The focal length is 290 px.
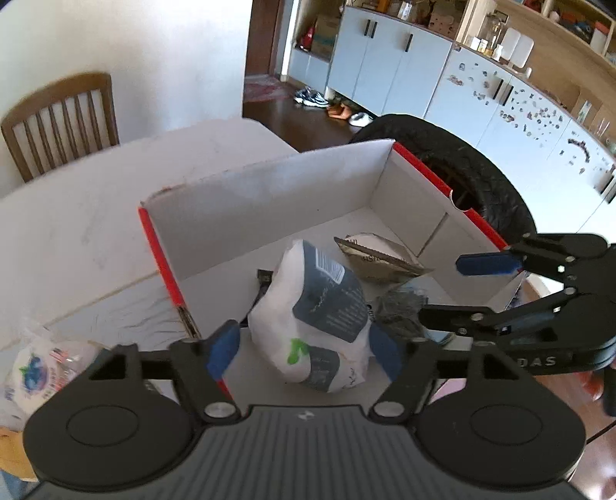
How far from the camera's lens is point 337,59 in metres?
2.077

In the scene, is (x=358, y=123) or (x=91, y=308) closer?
(x=91, y=308)

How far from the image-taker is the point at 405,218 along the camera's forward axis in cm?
33.2

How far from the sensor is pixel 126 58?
0.693m

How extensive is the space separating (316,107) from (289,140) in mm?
717

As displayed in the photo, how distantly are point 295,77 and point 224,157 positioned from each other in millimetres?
2811

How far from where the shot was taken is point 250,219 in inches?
10.66

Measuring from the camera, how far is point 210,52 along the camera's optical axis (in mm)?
886

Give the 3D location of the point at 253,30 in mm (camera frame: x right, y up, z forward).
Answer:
(-548, 2279, 2239)

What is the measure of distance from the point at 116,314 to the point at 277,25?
10.623ft

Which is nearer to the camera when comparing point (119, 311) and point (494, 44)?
point (119, 311)

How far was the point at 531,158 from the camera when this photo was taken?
1210mm

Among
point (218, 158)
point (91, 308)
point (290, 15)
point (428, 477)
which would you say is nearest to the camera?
point (428, 477)

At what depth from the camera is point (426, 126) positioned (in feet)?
1.863

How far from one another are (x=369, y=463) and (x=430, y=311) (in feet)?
0.522

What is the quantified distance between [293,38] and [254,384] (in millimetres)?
3164

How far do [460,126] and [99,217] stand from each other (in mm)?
1922

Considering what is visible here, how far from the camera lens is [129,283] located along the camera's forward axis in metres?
0.260

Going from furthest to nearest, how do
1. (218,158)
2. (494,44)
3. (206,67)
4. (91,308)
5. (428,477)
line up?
(494,44) → (206,67) → (218,158) → (91,308) → (428,477)

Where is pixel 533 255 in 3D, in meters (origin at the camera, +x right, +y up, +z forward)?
(0.168, -0.002, 0.163)

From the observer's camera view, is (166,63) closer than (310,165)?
No

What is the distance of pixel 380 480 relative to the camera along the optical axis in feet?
0.122

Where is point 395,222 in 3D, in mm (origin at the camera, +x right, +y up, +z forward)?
(112, 38, 349)
